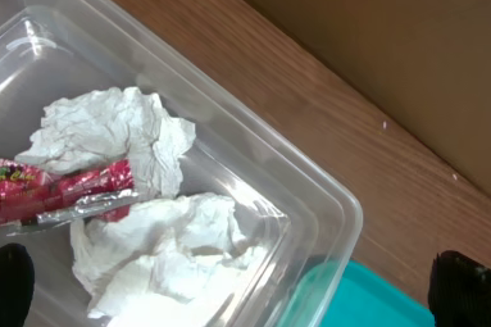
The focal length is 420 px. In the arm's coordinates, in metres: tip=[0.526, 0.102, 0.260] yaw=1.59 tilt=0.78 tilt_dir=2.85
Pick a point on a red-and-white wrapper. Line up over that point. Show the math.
Red-and-white wrapper: at (14, 186)
Going straight down, the gripper lands at: (139, 247)
Error right in the picture ≈ -0.090 m
Error up in the picture ≈ 0.042 m
Picture right, in the arm's axes = (cos(yaw), sin(yaw)) = (cos(1.59), sin(1.59)) = (-0.019, 1.000)
Picture up, in the arm's axes = (-sin(yaw), cos(yaw)) = (-1.000, -0.019)
Move = error right × picture right + error up × picture up = -0.090 × (-0.019, 1.000) + 0.042 × (-1.000, -0.019) = (-0.040, -0.091) m
Goal = tip + move = (0.526, 0.102) + (-0.040, -0.091) = (0.486, 0.011) m
Length of the move = √((-0.040)² + (-0.091)²) = 0.099 m
Lined up already (within 0.02 m)? 0.099 ≥ 0.02, so no
